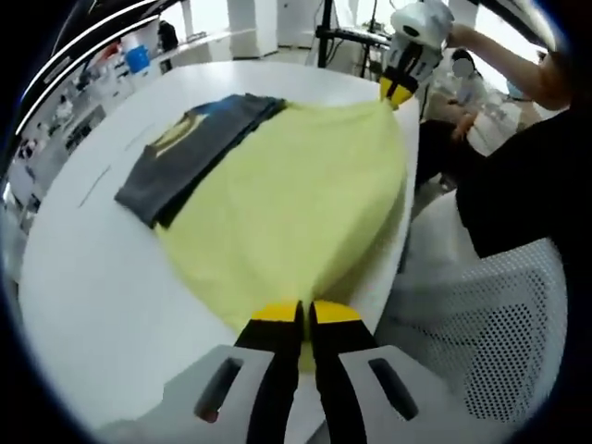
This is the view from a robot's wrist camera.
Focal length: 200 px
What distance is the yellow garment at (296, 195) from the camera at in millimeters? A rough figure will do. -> 214 millimeters
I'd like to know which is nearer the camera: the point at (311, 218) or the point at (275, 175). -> The point at (311, 218)
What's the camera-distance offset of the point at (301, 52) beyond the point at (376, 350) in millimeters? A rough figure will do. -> 3190 millimeters
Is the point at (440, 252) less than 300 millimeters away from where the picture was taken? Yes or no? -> Yes
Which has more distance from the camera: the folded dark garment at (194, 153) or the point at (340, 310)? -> The folded dark garment at (194, 153)
